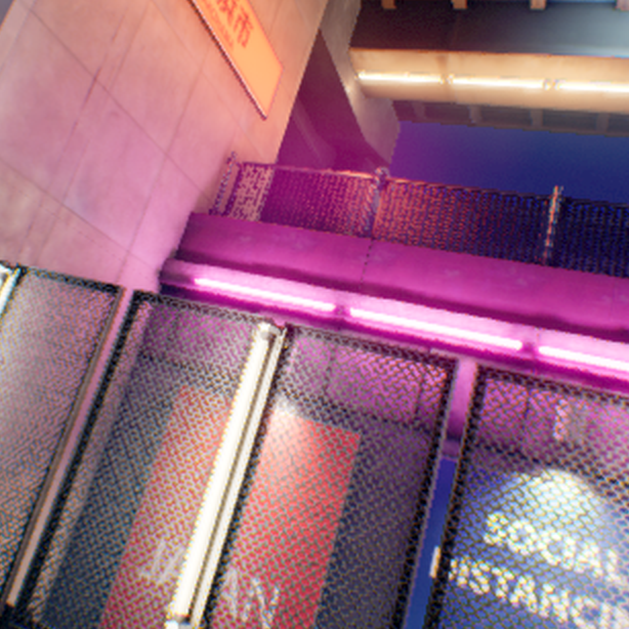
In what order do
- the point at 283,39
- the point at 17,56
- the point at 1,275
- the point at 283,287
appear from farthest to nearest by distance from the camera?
the point at 283,39, the point at 283,287, the point at 17,56, the point at 1,275

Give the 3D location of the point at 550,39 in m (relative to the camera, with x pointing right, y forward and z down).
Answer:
(5.24, 14.38, -6.21)

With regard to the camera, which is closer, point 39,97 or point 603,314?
point 39,97

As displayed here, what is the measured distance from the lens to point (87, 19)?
23.3 feet

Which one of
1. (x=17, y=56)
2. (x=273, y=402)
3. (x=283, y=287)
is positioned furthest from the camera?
(x=283, y=287)

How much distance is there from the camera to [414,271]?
28.6ft

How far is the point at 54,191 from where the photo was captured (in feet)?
23.8

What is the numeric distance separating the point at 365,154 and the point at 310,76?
4738 millimetres

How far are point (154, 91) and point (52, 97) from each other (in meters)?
1.91

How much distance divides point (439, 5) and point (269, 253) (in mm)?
9761

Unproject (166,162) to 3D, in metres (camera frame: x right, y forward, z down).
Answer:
(-2.14, 9.14, -2.21)

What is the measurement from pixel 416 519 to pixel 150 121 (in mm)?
6610

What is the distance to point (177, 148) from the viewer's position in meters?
9.30

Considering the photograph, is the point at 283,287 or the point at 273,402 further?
the point at 283,287

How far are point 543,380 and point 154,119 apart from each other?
6.62m

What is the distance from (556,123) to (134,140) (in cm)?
1510

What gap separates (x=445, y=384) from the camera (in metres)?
4.15

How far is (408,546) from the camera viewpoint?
3951mm

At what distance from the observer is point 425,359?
424 centimetres

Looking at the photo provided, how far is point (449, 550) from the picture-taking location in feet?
12.8

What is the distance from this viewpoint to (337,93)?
16.4 meters

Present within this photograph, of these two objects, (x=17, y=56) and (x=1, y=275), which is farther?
(x=17, y=56)

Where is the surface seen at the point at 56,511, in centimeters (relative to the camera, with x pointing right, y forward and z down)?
(-181, 464, 134)
